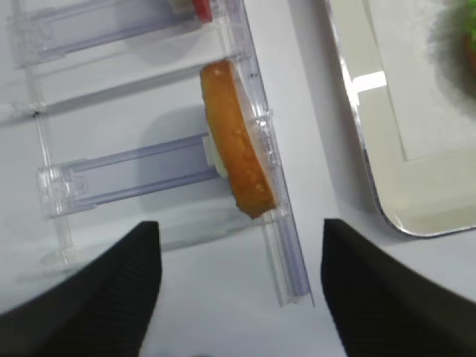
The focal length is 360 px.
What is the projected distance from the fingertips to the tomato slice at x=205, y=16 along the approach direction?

15 centimetres forward.

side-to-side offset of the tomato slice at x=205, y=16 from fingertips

2 centimetres left.

